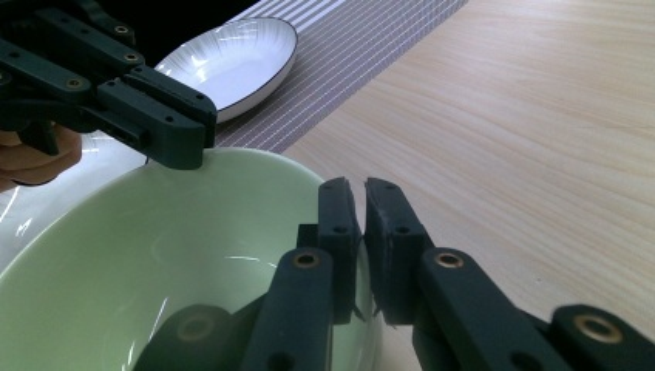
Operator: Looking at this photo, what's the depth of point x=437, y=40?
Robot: 328mm.
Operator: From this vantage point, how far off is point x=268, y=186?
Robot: 169mm.
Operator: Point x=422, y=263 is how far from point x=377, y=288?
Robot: 19mm.
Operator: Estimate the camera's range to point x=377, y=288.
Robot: 84mm.
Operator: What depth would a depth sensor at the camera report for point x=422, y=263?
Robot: 70mm.
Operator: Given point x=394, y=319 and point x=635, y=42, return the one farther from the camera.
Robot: Point x=635, y=42.
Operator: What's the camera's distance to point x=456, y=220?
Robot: 207mm.
